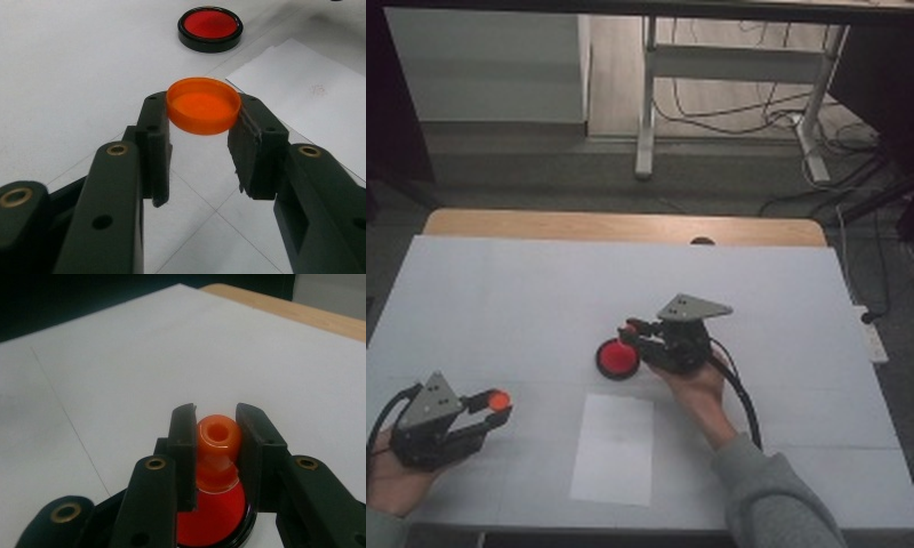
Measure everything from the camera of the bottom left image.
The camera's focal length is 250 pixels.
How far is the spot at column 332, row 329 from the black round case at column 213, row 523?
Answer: Close to 32.0 centimeters.
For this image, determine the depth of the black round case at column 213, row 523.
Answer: Roughly 13.5 centimeters from the viewpoint.
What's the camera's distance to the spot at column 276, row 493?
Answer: Around 7.5 centimeters.
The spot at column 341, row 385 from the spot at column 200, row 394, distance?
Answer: roughly 12.9 centimeters
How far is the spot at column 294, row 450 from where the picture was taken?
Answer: 17.6 centimeters or so.
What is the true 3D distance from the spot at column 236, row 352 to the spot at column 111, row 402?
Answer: My estimate is 14.9 centimeters.
